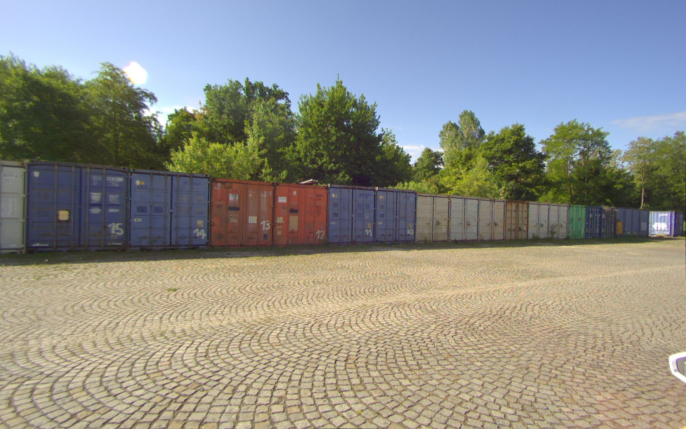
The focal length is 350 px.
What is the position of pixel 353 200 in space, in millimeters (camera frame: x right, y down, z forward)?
(375, -743, 16170)

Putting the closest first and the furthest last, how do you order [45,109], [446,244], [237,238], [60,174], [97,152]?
[60,174], [237,238], [446,244], [45,109], [97,152]

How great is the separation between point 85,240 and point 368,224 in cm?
1077

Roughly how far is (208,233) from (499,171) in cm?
4261

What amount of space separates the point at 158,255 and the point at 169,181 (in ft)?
9.40

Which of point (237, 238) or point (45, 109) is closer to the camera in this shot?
point (237, 238)

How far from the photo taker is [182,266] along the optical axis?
8670mm

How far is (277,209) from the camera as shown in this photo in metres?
14.2

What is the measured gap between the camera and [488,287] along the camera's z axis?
25.2ft

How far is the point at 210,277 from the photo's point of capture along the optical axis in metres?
7.62

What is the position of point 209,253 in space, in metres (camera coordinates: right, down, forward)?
(-4.33, 1.11, 11.18)

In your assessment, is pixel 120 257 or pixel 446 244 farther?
pixel 446 244

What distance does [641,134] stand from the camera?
6558 centimetres

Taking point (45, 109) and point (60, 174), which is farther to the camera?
point (45, 109)

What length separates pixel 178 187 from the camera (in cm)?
1233

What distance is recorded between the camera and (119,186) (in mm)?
11445

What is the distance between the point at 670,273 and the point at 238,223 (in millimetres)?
14077

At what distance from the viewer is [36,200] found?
1038cm

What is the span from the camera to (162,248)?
12010mm

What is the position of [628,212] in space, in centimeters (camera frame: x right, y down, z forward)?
(2604, -39, 3236)

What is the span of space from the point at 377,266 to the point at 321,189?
252 inches

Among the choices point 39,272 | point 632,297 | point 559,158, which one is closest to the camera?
point 632,297

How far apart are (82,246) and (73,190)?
5.59 feet
